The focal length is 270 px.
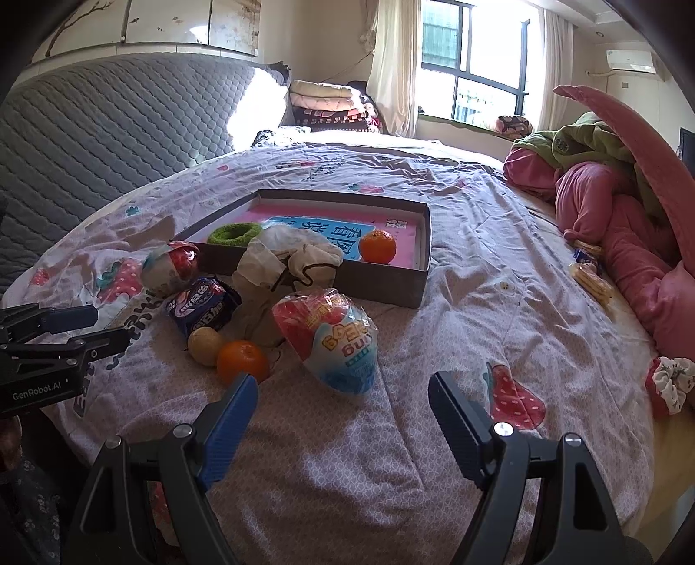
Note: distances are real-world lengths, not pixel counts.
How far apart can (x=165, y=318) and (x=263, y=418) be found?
15.4 cm

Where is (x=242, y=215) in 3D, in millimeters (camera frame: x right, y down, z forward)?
(-173, -150, 410)

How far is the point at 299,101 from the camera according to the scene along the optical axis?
1.532 meters

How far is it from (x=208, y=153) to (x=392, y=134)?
6.240ft

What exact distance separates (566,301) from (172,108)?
4.092 feet

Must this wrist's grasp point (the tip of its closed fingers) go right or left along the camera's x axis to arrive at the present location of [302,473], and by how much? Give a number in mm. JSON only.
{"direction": "left", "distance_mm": 24}

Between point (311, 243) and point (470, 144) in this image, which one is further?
point (470, 144)

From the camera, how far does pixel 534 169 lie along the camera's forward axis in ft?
2.180

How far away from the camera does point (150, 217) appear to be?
1.343ft

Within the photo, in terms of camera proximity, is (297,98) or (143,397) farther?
(297,98)

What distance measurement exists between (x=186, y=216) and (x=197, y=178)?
31.2 centimetres

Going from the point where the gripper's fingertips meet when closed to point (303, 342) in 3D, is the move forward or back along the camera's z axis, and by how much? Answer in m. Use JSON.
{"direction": "forward", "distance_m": 0.025}

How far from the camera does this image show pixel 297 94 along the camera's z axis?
1.495 metres

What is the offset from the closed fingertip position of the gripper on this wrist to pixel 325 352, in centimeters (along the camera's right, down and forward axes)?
(-1.2, -1.0, 2.0)

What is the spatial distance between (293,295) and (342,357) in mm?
55

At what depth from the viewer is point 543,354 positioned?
194mm

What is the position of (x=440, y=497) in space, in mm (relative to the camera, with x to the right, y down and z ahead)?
(53, 108, 113)

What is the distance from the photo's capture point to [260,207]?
1.426 ft

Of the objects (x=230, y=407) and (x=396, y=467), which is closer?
(x=230, y=407)

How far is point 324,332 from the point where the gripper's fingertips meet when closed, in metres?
0.033

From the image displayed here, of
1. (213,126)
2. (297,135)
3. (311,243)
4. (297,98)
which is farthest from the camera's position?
(297,98)

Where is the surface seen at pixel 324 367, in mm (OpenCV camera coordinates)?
(-12, 36, 150)

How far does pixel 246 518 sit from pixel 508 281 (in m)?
0.333

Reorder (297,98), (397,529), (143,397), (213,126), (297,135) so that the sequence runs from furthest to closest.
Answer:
(297,98) → (297,135) → (213,126) → (143,397) → (397,529)

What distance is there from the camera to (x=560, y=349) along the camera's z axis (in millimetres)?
198

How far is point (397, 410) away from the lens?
158 millimetres

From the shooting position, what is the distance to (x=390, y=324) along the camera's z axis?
0.218 meters
